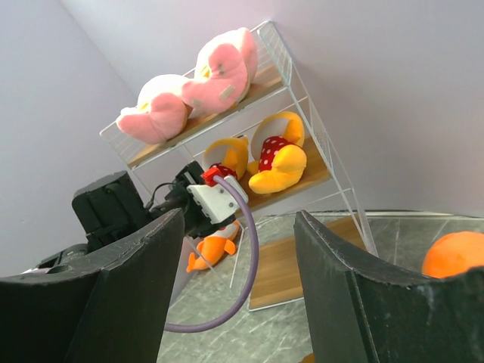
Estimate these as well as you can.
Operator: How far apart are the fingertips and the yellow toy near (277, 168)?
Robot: My estimate: 12.0 in.
